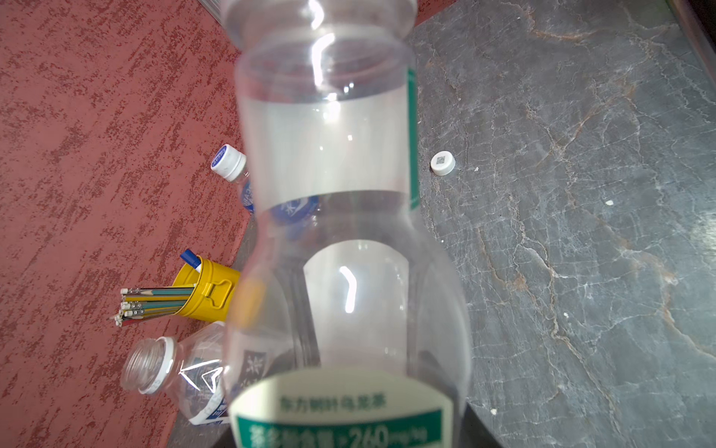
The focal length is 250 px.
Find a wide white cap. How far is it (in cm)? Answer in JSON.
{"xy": [229, 159], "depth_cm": 25.7}
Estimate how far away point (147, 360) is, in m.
0.159
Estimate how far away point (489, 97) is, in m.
0.348
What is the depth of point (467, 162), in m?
0.326
